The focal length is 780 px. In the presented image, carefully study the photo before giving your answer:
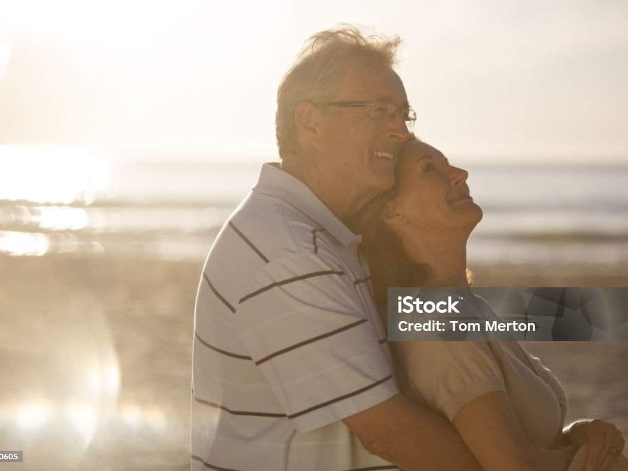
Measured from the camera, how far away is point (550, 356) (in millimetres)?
8727

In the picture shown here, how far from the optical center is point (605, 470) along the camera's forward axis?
8.06ft

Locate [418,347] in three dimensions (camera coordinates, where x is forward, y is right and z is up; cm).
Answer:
(232, 31, -34)

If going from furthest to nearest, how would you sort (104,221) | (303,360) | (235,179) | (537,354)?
(235,179)
(104,221)
(537,354)
(303,360)

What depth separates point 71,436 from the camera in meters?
6.00

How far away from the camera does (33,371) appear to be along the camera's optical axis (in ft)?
24.4

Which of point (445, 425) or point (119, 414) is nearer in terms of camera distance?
point (445, 425)

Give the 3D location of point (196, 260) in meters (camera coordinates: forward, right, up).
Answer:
(16.41, -2.48, -0.53)

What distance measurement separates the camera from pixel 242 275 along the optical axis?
2.10 metres

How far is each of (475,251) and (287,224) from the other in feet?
52.7

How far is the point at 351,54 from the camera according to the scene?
2579 mm

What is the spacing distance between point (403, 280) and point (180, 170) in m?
57.6

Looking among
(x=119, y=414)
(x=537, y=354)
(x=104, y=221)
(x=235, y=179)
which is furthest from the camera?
(x=235, y=179)

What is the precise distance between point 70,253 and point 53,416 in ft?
36.8

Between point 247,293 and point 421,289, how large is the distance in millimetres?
735

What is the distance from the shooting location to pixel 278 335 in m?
2.05

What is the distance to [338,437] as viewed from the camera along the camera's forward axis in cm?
214

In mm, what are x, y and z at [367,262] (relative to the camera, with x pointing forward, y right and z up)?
(2554, 175, -90)

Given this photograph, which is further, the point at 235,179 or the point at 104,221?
the point at 235,179

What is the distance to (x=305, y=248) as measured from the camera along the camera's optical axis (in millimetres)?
2102

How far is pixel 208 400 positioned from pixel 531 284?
12111 mm

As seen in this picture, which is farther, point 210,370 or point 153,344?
point 153,344

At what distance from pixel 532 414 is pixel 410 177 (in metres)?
0.88
